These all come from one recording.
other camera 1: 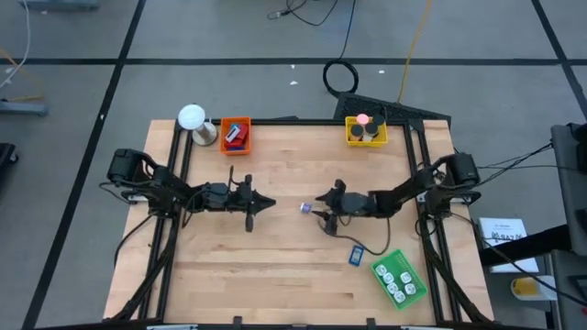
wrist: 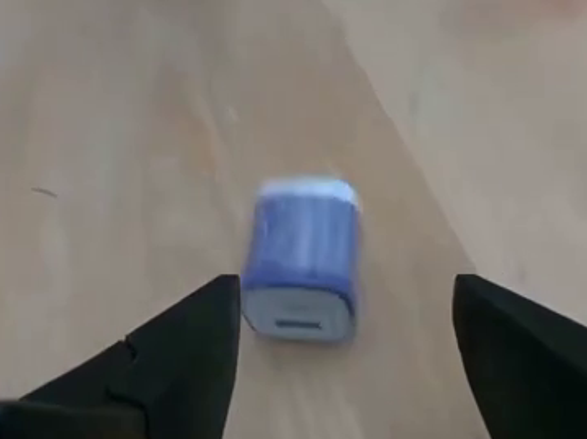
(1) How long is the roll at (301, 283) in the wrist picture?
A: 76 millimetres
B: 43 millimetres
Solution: B
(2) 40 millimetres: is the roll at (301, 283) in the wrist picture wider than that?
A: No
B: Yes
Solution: A
